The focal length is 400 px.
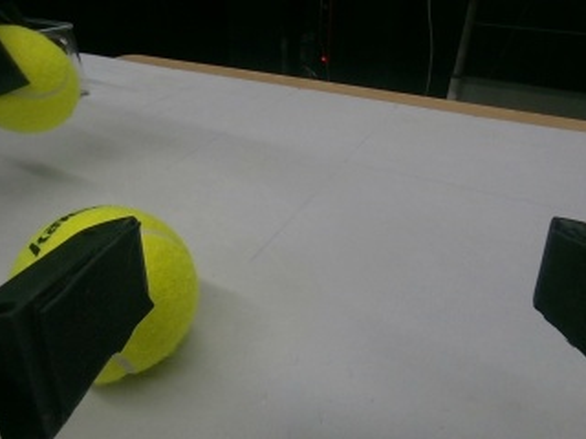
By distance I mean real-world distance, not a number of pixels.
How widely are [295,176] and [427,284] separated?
13.1 centimetres

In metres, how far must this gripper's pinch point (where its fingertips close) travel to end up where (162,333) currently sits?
0.074

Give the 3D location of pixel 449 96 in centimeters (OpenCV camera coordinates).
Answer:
(62.5, -49.3, 155.9)

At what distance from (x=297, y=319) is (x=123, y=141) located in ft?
0.820

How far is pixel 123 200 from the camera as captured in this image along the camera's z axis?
27.2cm

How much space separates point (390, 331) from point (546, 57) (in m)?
1.608

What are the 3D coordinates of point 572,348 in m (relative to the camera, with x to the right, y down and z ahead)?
(0.122, 0.056, 0.168)

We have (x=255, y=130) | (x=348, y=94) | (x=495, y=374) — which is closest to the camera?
(x=495, y=374)

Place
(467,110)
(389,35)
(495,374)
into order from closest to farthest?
(495,374)
(467,110)
(389,35)

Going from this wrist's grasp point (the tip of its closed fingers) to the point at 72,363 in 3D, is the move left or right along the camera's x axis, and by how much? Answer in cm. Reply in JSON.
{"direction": "left", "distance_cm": 4.8}

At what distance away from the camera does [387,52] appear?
1.630 m

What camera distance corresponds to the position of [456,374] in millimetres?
160

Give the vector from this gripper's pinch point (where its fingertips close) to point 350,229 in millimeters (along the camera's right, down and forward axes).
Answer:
(22, 0, 128)

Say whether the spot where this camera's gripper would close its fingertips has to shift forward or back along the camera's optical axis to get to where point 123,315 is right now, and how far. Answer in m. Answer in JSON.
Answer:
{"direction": "back", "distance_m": 0.034}

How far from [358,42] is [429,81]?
37.1 centimetres

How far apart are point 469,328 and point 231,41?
1.482 metres

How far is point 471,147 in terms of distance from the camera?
0.330 meters

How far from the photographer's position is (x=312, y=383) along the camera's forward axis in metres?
0.157

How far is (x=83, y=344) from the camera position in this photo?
6.6cm

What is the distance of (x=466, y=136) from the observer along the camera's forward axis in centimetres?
34.8

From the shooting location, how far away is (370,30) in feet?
5.418

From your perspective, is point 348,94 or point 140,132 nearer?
point 140,132

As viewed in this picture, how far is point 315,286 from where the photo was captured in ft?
0.660

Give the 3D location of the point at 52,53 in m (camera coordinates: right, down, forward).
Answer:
(-0.149, -0.103, 0.250)

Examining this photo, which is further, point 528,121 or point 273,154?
point 528,121

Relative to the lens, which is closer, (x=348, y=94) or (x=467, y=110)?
(x=467, y=110)

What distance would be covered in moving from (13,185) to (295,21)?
175.1cm
